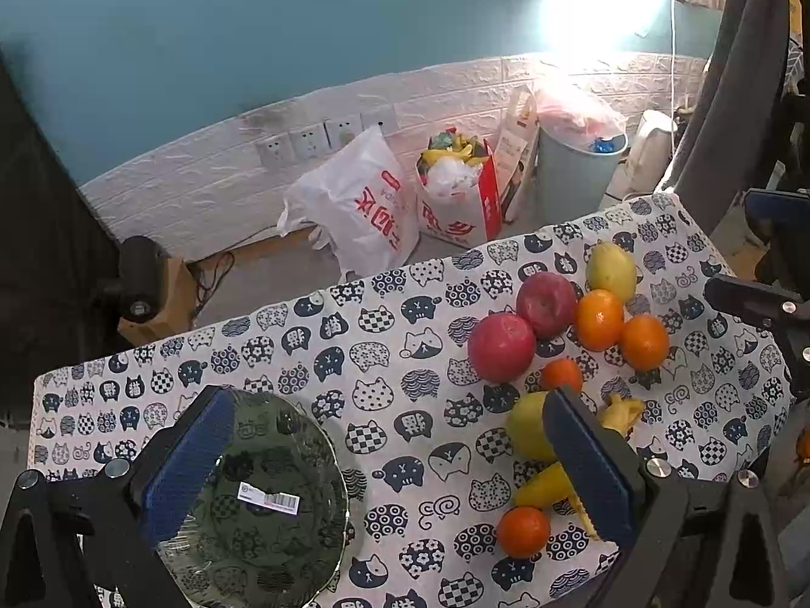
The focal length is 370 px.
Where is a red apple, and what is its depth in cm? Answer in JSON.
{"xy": [502, 346], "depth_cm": 34.3}
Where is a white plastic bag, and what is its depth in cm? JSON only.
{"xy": [360, 200], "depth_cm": 79.6}
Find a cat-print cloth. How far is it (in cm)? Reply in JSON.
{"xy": [370, 357], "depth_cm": 39.3}
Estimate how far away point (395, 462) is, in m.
0.324
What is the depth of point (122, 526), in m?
0.047
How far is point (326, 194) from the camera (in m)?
0.777
